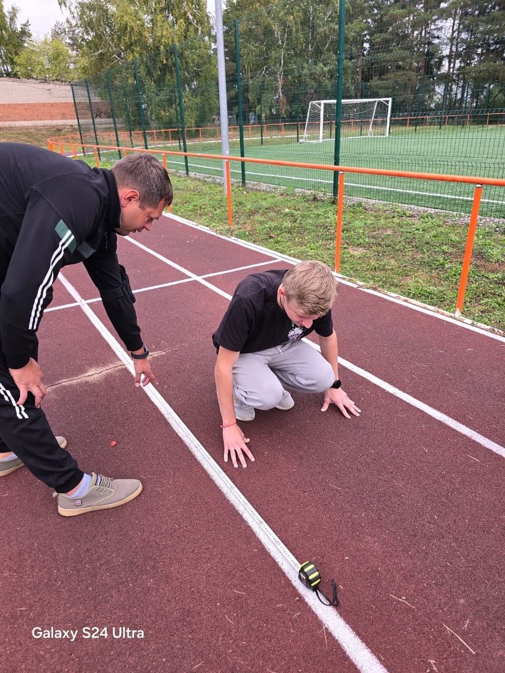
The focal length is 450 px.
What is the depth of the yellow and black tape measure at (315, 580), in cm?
188.8
